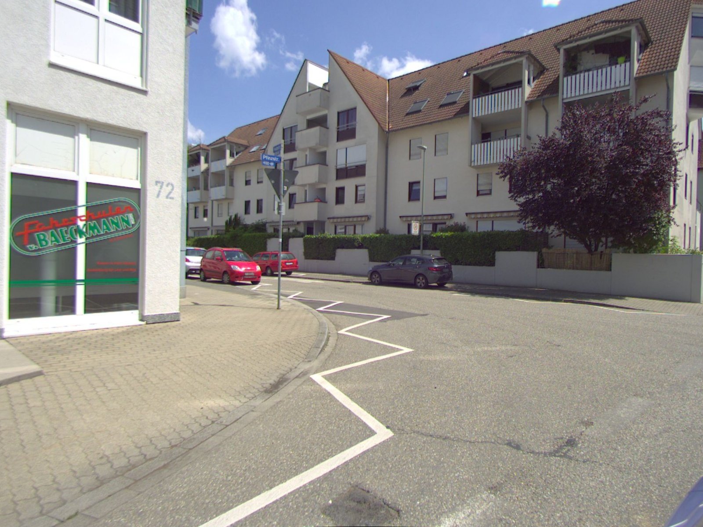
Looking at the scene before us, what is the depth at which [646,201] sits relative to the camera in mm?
17016

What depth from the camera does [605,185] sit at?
56.0 ft

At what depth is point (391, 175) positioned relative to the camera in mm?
29728

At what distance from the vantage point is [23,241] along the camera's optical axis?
269 inches

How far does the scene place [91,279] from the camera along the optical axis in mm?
7464

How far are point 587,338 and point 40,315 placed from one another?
30.3 ft

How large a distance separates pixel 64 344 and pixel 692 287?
18767 millimetres

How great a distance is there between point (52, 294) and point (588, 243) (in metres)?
18.1

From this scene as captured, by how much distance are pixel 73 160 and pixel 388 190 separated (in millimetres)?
23916

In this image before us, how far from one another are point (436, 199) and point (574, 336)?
19.8 m

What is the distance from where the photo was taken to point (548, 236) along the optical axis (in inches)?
882

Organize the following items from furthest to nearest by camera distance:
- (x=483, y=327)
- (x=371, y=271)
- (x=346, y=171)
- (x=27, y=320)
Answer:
(x=346, y=171) > (x=371, y=271) > (x=483, y=327) > (x=27, y=320)

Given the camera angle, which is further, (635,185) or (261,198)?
(261,198)

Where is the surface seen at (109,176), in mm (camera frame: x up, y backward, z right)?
(1442, -7647, -4150)

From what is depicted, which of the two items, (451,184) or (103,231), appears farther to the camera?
(451,184)

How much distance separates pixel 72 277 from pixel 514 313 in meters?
9.50

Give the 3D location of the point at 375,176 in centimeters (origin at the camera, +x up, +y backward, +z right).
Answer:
(565, -2943, 167)

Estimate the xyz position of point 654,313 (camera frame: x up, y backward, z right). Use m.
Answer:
(-1.36, -12.05, 8.59)

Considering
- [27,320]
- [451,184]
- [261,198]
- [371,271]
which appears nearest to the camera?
[27,320]

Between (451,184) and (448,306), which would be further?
(451,184)

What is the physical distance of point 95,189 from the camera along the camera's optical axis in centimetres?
750

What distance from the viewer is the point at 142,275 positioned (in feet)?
26.5

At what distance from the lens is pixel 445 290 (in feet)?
58.7
